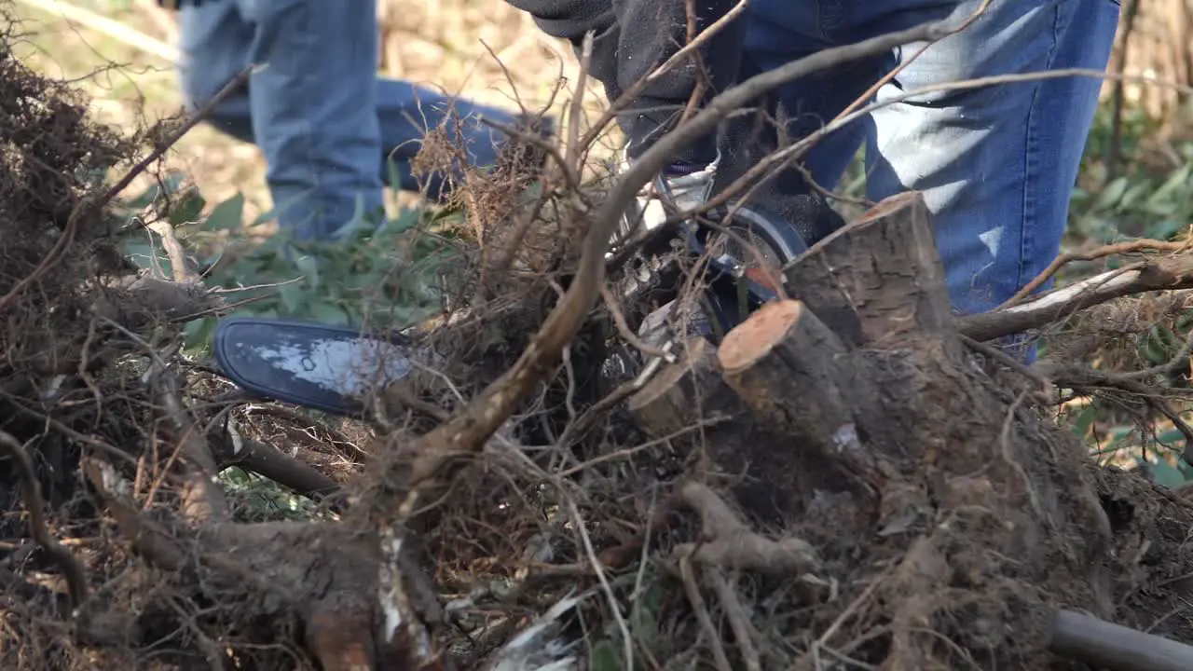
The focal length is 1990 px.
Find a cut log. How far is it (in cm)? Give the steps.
Position in the image: (801, 390)
Edges: (753, 315), (872, 497)
Size in the image = sqrt((872 - 753)**2 + (497 - 315)**2) = 217 px
True size ~ 18.1 cm
Depth = focal length * true size / size in the image = 1990 * 18.1 / 217 = 166.0 cm
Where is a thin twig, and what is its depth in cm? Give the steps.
Position in the image: (593, 275)
Edges: (392, 509), (917, 26)
Size in the image = sqrt((917 - 392)**2 + (509 - 26)**2) = 713 px
True size ~ 56.8 cm
Depth = focal length * true size / size in the image = 1990 * 56.8 / 713 = 158.5 cm
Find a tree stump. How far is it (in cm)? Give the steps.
Position in the image: (903, 455)
Edges: (785, 268), (1047, 666)
Size in the image = sqrt((1047 - 785)**2 + (666 - 268)**2) = 476 px
True size ~ 40.1 cm
Depth = focal length * true size / size in the image = 1990 * 40.1 / 476 = 167.6 cm
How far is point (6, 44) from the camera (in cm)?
177.7
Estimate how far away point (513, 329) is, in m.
1.801
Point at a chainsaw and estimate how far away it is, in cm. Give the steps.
Position in the image: (390, 358)
Edges: (228, 377), (805, 249)
Size in the image = sqrt((805 - 228)**2 + (377 - 249)**2) = 591 px
True size ~ 55.3 cm
Depth = focal length * true size / size in the image = 1990 * 55.3 / 591 = 186.2 cm
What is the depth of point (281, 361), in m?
1.842
